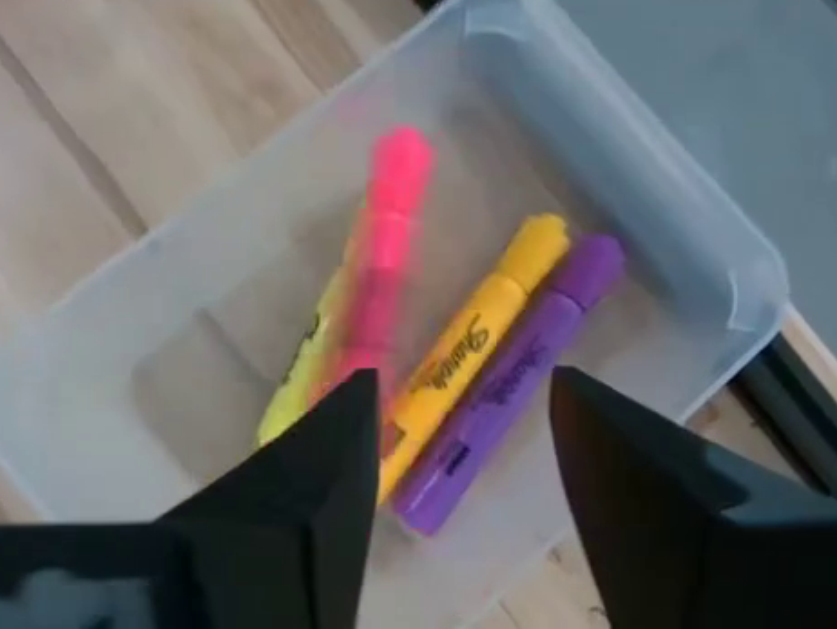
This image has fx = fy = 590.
> Which way must you shift to be aligned with the pink highlighter at pixel x=372, y=274: left or right?
left
> please estimate depth for the yellow highlighter at pixel x=468, y=339
Answer in centimetres.
about 20.1 centimeters
> how far till the fingertips are even with the pink highlighter at pixel x=372, y=274
Answer in centimetres.
about 9.6 centimeters
